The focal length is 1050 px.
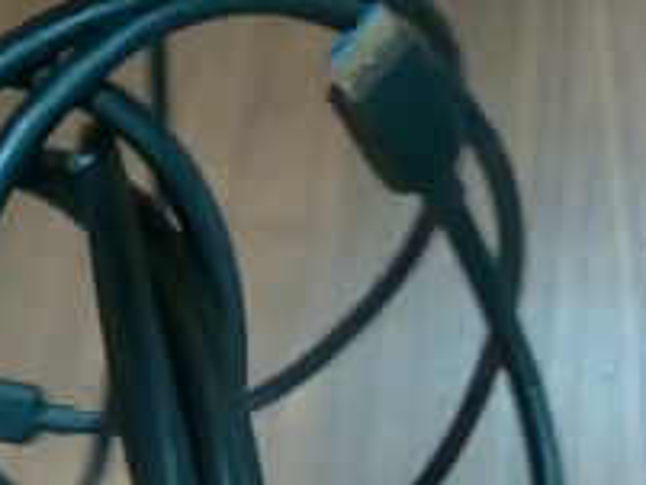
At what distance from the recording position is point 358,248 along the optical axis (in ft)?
1.487

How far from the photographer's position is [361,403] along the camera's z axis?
40.6 cm

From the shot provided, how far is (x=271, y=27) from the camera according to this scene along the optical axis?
545 mm

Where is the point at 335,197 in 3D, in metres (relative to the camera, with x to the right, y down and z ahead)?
(0.005, -0.020, 0.472)

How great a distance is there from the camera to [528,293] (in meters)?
0.436

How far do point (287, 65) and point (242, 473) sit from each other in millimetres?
437

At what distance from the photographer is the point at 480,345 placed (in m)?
0.421

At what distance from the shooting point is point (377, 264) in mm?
448

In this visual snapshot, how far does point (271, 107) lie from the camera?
50.8cm

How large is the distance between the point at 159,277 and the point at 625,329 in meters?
0.337

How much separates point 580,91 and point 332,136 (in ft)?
0.390

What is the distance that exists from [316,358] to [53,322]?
0.113 m

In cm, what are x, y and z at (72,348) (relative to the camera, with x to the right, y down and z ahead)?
(-10.5, 4.4, 42.5)

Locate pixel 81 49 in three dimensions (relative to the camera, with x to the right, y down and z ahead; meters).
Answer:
(-0.031, -0.024, 0.132)

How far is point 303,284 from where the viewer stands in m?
0.442

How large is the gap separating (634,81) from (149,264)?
43.3 centimetres

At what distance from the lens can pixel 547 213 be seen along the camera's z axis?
0.462m
